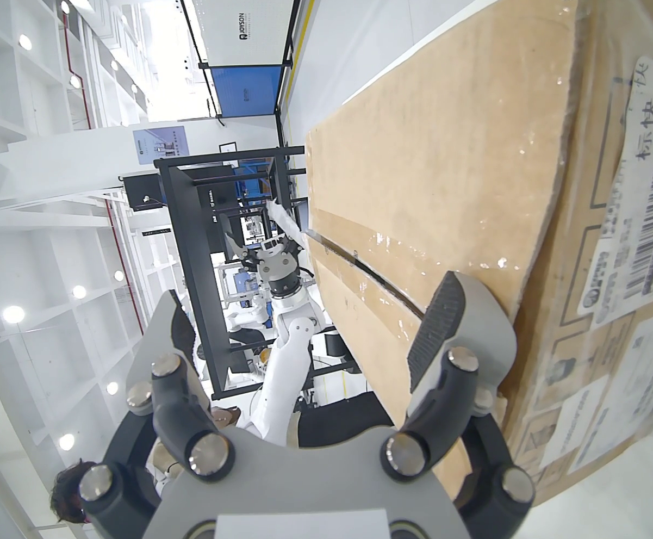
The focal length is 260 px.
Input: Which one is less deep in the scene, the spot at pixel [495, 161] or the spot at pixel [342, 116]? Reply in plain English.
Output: Between the spot at pixel [495, 161] and the spot at pixel [342, 116], the lens is nearest to the spot at pixel [495, 161].
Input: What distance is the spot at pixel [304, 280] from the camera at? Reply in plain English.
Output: Relative to the camera, the spot at pixel [304, 280] sits at a depth of 546 millimeters.
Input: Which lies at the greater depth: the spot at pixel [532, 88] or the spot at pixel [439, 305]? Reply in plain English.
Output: Of the spot at pixel [532, 88] and the spot at pixel [439, 305], the one sitting further away is the spot at pixel [439, 305].
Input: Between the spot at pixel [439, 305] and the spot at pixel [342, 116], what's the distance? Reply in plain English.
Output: As the crow flies, the spot at pixel [439, 305] to the spot at pixel [342, 116] is 166 millimeters.
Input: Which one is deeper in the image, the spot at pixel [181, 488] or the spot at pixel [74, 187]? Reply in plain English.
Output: From the camera's viewpoint, the farther of the spot at pixel [74, 187] and the spot at pixel [181, 488] is the spot at pixel [74, 187].
